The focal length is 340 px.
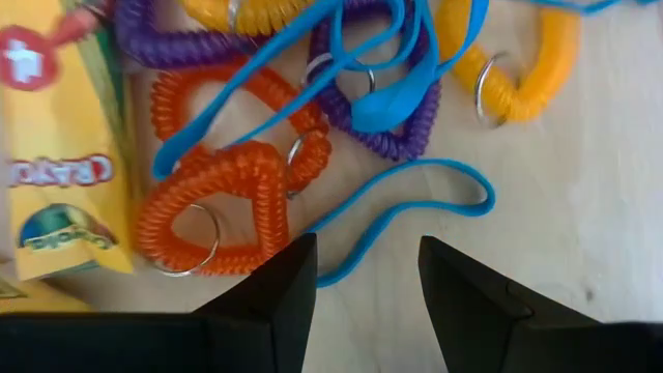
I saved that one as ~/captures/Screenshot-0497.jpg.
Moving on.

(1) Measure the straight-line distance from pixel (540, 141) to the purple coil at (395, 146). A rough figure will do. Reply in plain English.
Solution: I'd say 63 millimeters.
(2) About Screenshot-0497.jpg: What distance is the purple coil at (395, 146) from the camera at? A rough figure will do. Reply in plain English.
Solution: It's about 122 millimeters away.
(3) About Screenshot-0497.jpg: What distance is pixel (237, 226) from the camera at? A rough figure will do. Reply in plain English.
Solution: 125 millimeters.
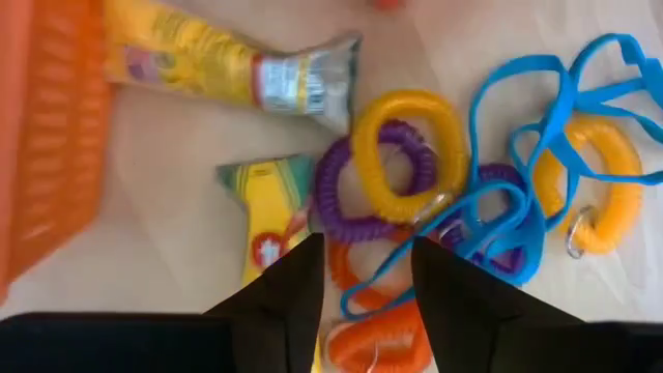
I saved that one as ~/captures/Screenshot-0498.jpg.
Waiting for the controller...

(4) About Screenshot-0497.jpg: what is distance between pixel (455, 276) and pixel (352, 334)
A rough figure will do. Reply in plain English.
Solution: Around 71 millimeters, point to point.
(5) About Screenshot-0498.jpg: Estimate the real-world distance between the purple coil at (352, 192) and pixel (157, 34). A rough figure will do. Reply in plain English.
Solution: Straight line: 102 millimeters.
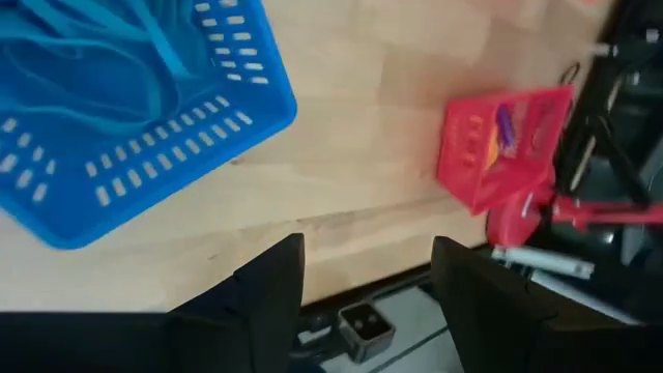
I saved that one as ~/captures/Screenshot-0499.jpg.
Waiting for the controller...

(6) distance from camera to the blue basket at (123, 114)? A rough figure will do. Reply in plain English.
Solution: Looks like 174 millimeters.
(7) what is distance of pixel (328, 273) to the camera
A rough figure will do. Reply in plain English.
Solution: About 368 millimeters.
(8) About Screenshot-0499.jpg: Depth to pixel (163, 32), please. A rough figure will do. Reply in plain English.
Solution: Its depth is about 164 millimeters.
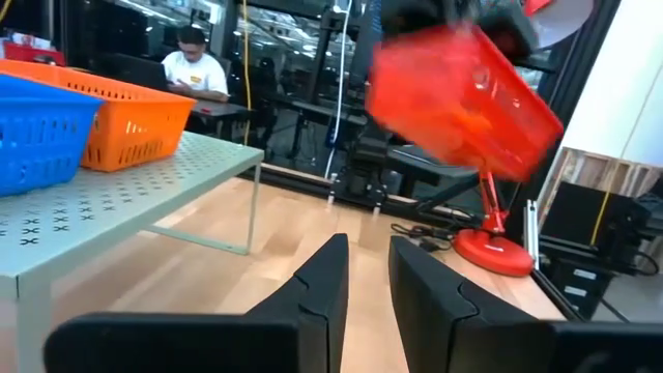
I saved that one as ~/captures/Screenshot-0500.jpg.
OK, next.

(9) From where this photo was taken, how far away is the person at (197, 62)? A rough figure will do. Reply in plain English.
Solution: I'd estimate 2578 millimeters.
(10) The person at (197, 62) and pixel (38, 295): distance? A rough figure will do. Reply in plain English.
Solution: Roughly 2809 millimeters.
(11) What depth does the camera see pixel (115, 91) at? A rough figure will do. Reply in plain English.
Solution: Roughly 358 millimeters.
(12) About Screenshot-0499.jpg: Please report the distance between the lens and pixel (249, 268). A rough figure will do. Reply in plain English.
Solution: It's about 78 millimeters away.
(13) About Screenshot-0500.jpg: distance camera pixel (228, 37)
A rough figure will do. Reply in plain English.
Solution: Approximately 3062 millimeters.
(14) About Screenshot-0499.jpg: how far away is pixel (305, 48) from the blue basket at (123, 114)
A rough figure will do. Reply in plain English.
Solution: Roughly 126 millimeters in a straight line.
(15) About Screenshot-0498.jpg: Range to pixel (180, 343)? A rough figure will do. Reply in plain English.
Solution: Looks like 37 millimeters.
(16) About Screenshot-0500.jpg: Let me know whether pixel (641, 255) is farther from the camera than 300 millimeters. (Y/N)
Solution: Y
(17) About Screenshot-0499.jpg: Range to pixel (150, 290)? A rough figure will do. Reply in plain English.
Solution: About 248 millimeters.
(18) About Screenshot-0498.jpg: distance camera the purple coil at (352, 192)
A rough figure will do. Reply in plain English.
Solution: I'd say 151 millimeters.
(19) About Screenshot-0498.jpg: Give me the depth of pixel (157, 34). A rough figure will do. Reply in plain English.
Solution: 132 millimeters from the camera.
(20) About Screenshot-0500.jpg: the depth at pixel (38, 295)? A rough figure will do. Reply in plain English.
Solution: Depth: 137 millimeters.
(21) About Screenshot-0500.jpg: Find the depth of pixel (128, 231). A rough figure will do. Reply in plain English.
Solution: 185 millimeters, roughly.
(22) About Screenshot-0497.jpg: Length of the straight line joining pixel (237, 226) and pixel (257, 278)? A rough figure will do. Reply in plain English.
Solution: About 55 millimeters.
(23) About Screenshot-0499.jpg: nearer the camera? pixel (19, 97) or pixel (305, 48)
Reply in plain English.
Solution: Going with pixel (19, 97).
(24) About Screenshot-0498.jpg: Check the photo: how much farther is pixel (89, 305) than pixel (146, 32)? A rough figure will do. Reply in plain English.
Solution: Pixel (89, 305) is 31 millimeters farther back.
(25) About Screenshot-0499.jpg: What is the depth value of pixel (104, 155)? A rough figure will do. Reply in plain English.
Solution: Somewhere near 164 millimeters.
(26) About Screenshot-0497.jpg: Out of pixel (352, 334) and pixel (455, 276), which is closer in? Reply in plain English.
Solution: Pixel (455, 276) is closest.
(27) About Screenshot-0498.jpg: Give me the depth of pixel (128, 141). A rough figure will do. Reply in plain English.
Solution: About 164 millimeters from the camera.
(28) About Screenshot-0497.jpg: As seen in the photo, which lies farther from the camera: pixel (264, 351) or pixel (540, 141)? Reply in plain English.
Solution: Pixel (540, 141) is deeper.
